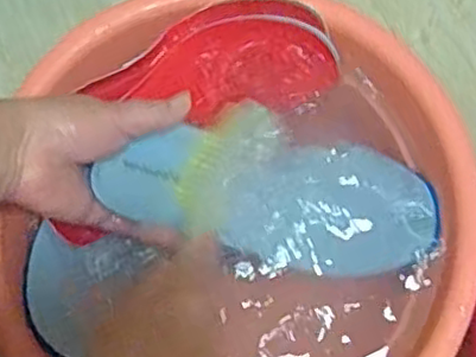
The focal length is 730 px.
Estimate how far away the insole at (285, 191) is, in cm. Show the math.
Endpoints: (128, 144), (437, 249)
Physical size ~ 23.1 cm
Apparent size = sqrt((437 - 128)**2 + (249 - 144)**2) = 326 px
Depth = focal length * physical size / apparent size = 730 * 23.1 / 326 = 51.7 cm
